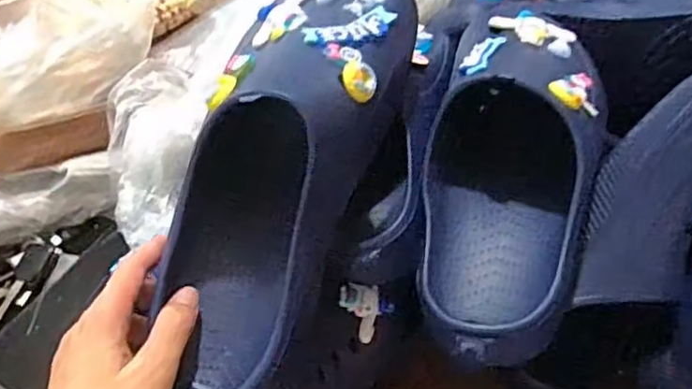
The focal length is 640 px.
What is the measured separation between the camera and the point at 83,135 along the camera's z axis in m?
0.628

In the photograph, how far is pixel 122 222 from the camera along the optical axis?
49.5 cm

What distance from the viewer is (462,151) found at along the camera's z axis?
51.7 cm

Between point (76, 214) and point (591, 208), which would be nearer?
point (591, 208)

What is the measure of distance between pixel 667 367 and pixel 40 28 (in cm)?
62.8

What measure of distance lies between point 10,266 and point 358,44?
0.404 m

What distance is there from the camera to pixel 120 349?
341 millimetres

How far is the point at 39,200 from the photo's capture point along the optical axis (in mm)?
583

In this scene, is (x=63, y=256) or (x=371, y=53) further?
(x=63, y=256)

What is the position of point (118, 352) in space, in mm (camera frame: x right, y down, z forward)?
(-120, 83, 338)

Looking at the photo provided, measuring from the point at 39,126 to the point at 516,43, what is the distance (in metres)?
0.443

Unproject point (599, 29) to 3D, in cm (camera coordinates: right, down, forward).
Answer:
(23.3, -15.2, 58.1)

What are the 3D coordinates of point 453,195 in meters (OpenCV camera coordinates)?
(0.075, 0.001, 0.444)

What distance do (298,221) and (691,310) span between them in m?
0.312

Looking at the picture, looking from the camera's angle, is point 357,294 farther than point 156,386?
Yes

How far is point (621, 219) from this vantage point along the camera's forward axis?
44.1 cm

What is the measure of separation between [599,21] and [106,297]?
1.573 ft

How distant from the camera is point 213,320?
0.384m

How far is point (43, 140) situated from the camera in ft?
2.008

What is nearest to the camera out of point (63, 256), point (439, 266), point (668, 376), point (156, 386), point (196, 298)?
point (156, 386)

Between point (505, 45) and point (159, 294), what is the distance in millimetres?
305

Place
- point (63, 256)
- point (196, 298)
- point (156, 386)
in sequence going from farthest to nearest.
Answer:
point (63, 256), point (196, 298), point (156, 386)

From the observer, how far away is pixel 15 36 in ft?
1.999
